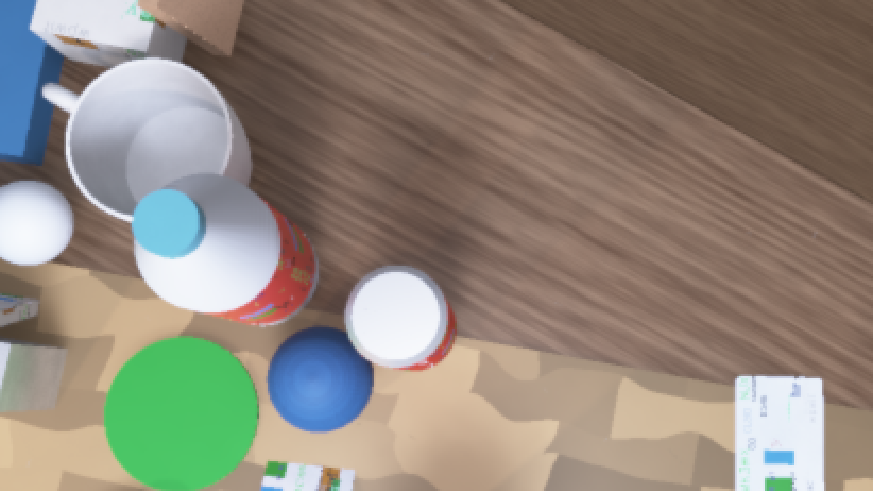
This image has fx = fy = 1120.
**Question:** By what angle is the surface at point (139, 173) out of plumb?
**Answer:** 89 deg

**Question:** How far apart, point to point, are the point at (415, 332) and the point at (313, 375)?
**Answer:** 4 in

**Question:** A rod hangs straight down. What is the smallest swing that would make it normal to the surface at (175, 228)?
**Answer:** 0 deg

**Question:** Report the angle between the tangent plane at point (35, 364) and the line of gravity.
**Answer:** 0 deg

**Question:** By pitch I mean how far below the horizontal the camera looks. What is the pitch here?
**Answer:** 82 deg

